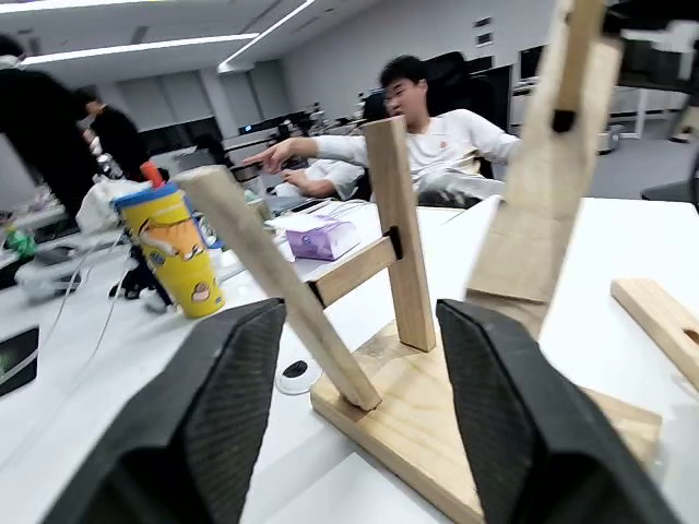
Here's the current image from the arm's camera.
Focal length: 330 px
The scene depth at the yellow cup near (x=174, y=247) is 19.5 inches.
The point at (x=416, y=427) has a depth from the camera of 10.0 inches.
From where the picture was taken, the point at (x=294, y=248) is about 27.3 inches away.
In camera coordinates, the point at (x=214, y=361) has a depth of 2.4 inches.
The Euclidean distance from the yellow cup near (x=174, y=247) to the point at (x=345, y=455) measures 15.7 inches.
The range from the camera to the point at (x=31, y=427) is 15.4 inches.
In the real scene, the point at (x=416, y=427) and the point at (x=294, y=248) are separated by 20.1 inches, point to point.
As the crow flies, the point at (x=214, y=361) to the point at (x=656, y=411) is 12.9 inches.
